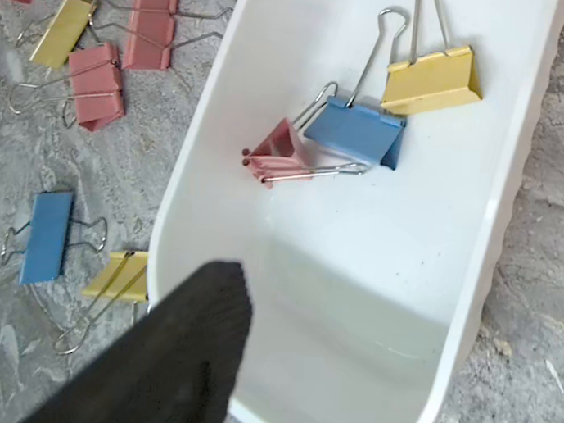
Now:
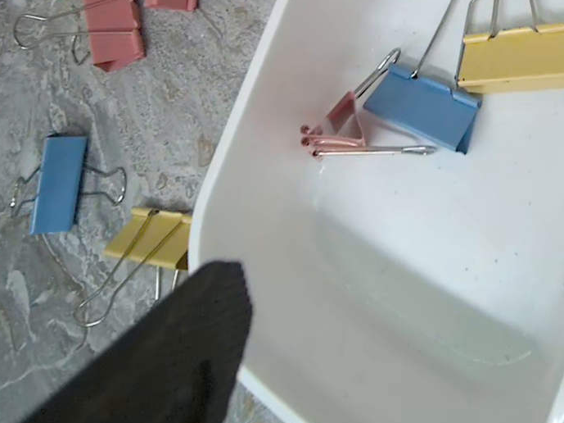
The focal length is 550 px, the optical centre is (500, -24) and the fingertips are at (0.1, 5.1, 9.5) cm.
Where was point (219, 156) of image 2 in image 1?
[173, 184]
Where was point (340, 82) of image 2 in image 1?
[286, 117]
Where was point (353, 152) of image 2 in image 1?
[296, 175]
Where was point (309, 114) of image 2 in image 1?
[252, 141]
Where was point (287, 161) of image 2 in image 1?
[240, 189]
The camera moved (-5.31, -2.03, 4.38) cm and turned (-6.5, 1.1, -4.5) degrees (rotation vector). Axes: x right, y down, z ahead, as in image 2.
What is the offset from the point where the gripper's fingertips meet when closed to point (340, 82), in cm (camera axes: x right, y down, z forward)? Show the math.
Match in image 1: (286, 117)
Lens distortion: small
Corrected for the turn = (286, 117) rotated by (6.5, -1.1, 4.5) degrees = (270, 36)
Shift in x = 270 − 340 = -70 px
Pixels from centre = 270 − 500 = -230 px
Depth = (focal length × move right − pixels from centre × move ahead) / shift = (550 × (-5.31) − (-230) × 4.38) / (-70) = (-2920.5 − (-1007.4)) / (-70) = -1913.1 / (-70) = 27.3 cm
Right of the camera ≈ -8.0 cm
Down from the camera ≈ 4.9 cm
Offset = (right, down, depth) − fingertips = (-8.0, 4.9, 27.3) − (0.1, 5.1, 9.5) = (-8.1, -0.2, 17.8) cm
Between the fingers? no
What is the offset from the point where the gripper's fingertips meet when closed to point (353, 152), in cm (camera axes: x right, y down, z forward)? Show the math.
Match in image 1: (296, 175)
Lens distortion: small
Corrected for the turn = (296, 175) rotated by (6.5, -1.1, 4.5) degrees = (278, 92)
Shift in x = 278 − 353 = -75 px
Pixels from centre = 278 − 500 = -222 px
Depth = (focal length × move right − pixels from centre × move ahead) / shift = (550 × (-5.31) − (-222) × 4.38) / (-75) = (-2920.5 − (-972.36)) / (-75) = -1948.14 / (-75) = 26.0 cm
Right of the camera ≈ -7.0 cm
Down from the camera ≈ 7.8 cm
Offset = (right, down, depth) − fingertips = (-7.0, 7.8, 26.0) − (0.1, 5.1, 9.5) = (-7.1, 2.7, 16.5) cm
Between the fingers? no
